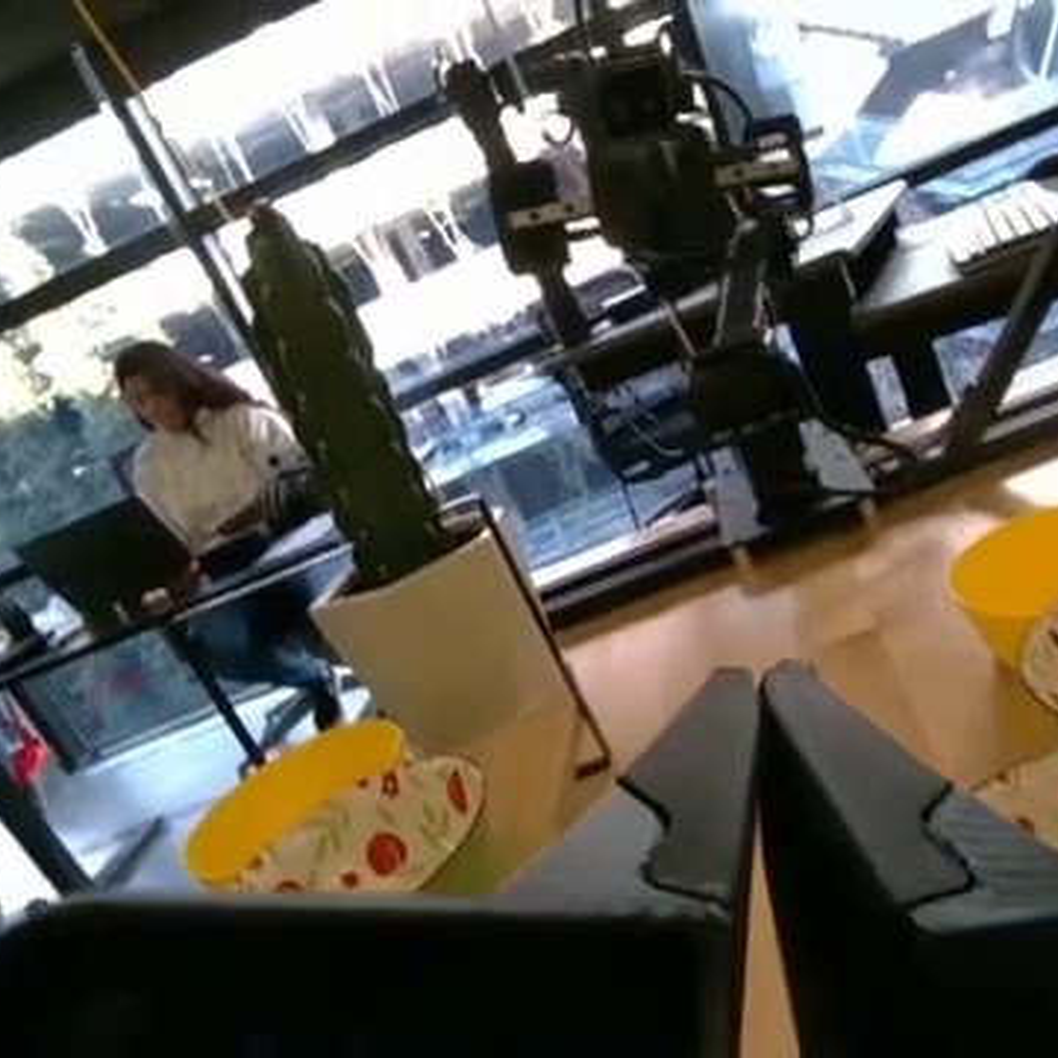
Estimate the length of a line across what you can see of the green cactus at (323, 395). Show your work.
Real span ~ 6.1 cm
Edge pixels: (285, 412), (377, 372)
Span in the image = sqrt((377 - 285)**2 + (412 - 372)**2) = 100 px
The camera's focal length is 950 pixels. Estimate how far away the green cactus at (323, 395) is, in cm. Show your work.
Depth = focal length * real span / span in the image = 950 * 6.1 / 100 = 58.0 cm
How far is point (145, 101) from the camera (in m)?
2.946
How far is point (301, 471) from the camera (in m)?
2.342
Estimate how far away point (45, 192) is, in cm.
302.9
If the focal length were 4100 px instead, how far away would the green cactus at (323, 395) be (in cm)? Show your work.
Depth = focal length * real span / span in the image = 4100 * 6.1 / 100 = 250.1 cm
